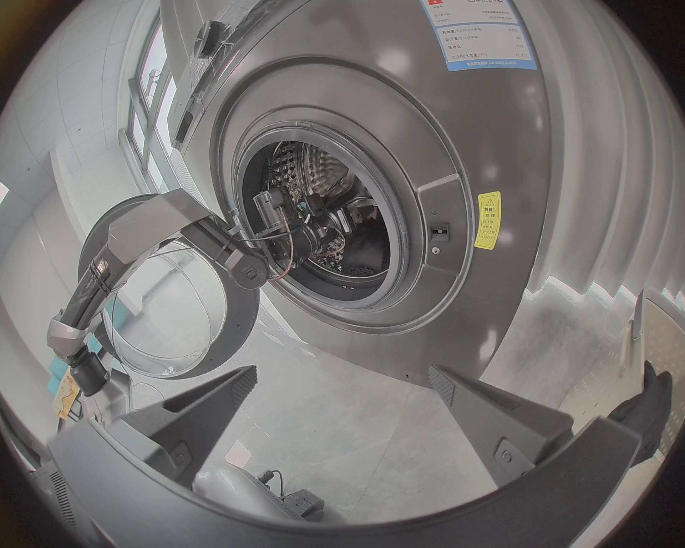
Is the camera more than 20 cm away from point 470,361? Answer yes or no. Yes
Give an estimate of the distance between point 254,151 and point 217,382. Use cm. The straight-line distance between point 254,151 and point 217,382 is 27.0 cm.
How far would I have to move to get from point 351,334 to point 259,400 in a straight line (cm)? The distance of point 351,334 from point 259,400 is about 46.6 cm.
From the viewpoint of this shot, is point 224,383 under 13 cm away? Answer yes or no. Yes
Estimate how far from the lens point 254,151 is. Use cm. In camera coordinates, point 254,151 has a depth of 21.2 cm.
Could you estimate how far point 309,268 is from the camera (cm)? From the viewpoint of this photo, point 309,268 is 43.5 cm away.
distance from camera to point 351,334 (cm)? The estimated depth of point 351,334 from the camera is 41.7 cm.
